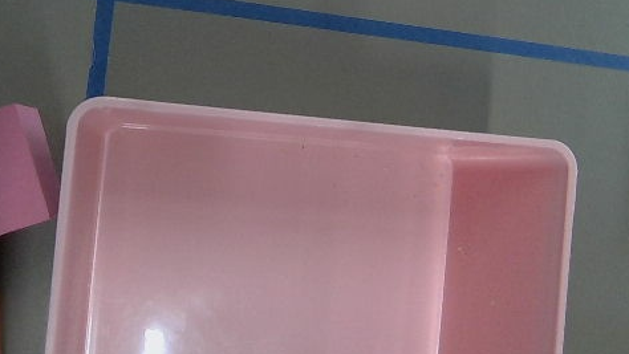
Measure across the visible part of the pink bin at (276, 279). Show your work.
Actual size ~ 24.9 cm
Edges: (55, 269), (563, 310)
Size in pixels = sqrt((563 - 55)**2 + (310 - 269)**2) = 510 px
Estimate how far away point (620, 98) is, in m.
0.425
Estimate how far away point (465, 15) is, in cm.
40.6
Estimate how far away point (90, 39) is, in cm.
36.5
